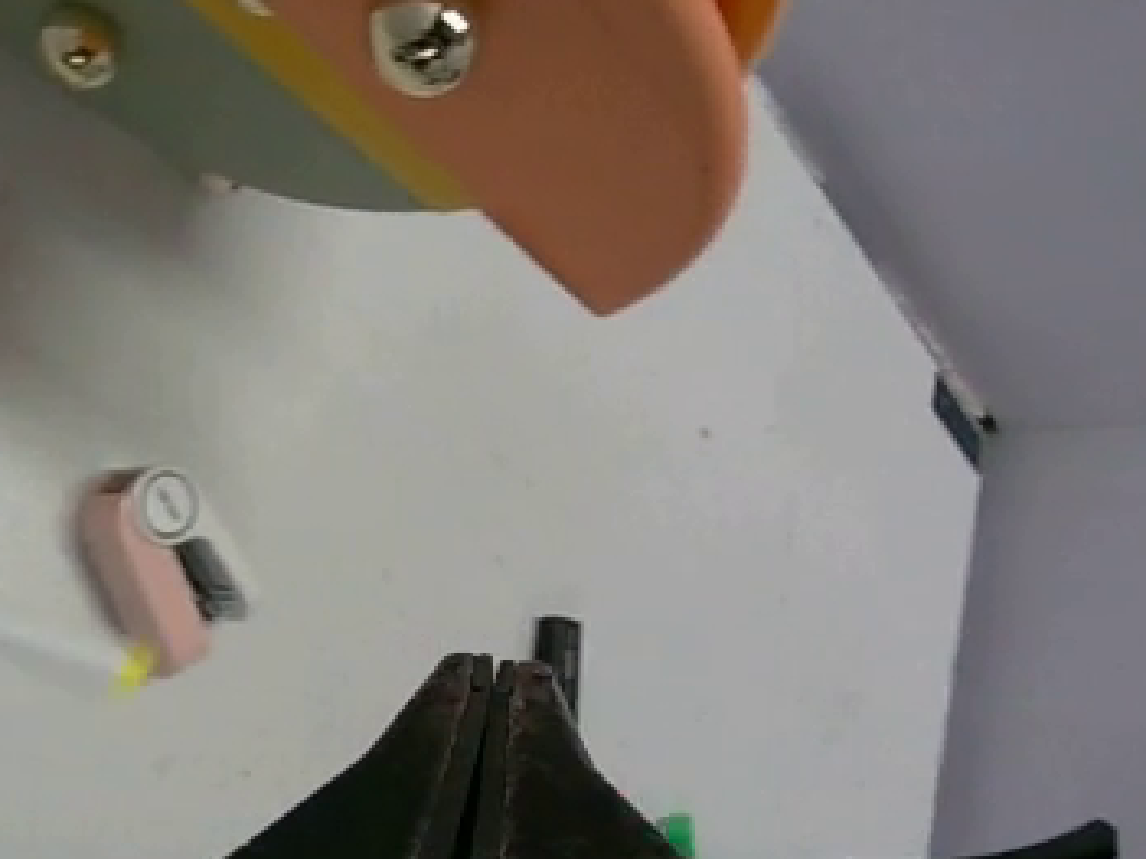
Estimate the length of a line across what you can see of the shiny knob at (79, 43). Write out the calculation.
True size ≈ 2.3 cm
Edges: (79, 4), (79, 93)
Size in the image = 93 - 4 = 89 px
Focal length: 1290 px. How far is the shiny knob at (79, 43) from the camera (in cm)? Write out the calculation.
Distance from the camera = focal length * true size / size in the image = 1290 * 2.3 / 89 = 33.3 cm
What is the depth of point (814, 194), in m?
0.824
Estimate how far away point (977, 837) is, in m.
0.969
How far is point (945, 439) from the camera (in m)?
0.984
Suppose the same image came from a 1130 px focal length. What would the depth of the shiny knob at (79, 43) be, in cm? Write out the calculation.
Distance from the camera = focal length * true size / size in the image = 1130 * 2.3 / 89 = 29.2 cm
